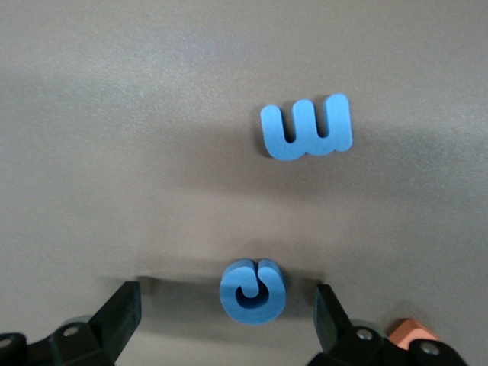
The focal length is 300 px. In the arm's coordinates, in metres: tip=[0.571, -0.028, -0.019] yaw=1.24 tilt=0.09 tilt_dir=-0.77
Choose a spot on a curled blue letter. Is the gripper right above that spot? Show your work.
Curled blue letter: pixel (253, 291)
Where the gripper would land: (227, 297)
Error right in the picture: about 0.015 m
Error up in the picture: about 0.016 m
Picture right, in the arm's axes = (cos(yaw), sin(yaw)) = (cos(1.24), sin(1.24)) = (0.325, 0.946)
Picture up, in the arm's axes = (-sin(yaw), cos(yaw)) = (-0.946, 0.325)
Move = error right * picture right + error up * picture up = 0.015 * (0.325, 0.946) + 0.016 * (-0.946, 0.325) = (-0.010, 0.019) m
New position = tip + move = (0.571, -0.028) + (-0.010, 0.019) = (0.561, -0.009) m
Distance to move = sqrt((-0.010)^2 + 0.019^2) = 0.021 m
Lined up (within 0.02 m)? 0.021 >= 0.02, so no
